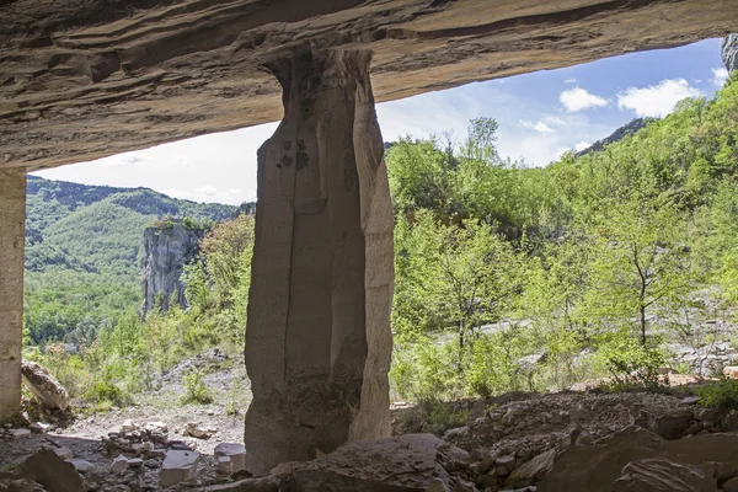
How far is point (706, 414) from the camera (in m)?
3.77
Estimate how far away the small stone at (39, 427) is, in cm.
885.5
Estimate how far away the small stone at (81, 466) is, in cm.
574.8
